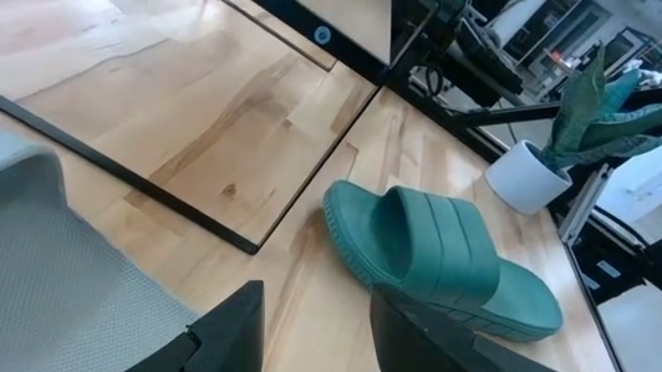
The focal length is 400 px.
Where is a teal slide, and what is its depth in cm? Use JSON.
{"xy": [410, 235], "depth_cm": 28.8}
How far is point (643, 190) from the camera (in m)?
2.770
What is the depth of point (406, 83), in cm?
62.6
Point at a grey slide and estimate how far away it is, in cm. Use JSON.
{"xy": [18, 302], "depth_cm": 16.2}
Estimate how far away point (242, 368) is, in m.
0.077
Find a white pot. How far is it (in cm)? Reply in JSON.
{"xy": [520, 179], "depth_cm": 58.1}
